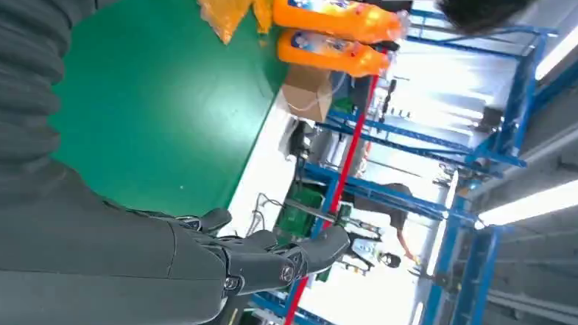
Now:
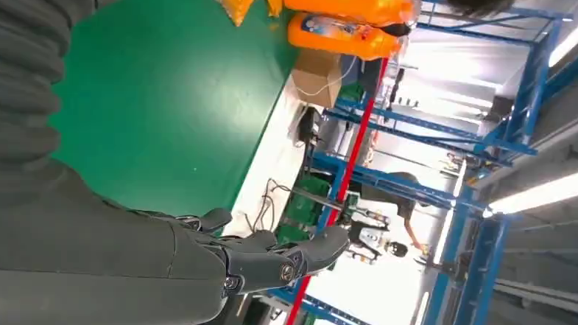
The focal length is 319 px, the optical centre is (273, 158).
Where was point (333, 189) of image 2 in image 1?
[326, 199]
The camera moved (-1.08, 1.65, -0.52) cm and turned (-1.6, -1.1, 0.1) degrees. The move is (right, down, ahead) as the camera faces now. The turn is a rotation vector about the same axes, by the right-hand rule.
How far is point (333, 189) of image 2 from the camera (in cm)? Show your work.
Match in image 1: (326, 199)
Lens distortion: small
Without the rotation = (326, 199) rotated by (1.6, 1.1, -0.1) degrees = (332, 190)
Parallax in x = 332 - 333 = -1 px, too small to triangulate
Depth: about 232.9 cm
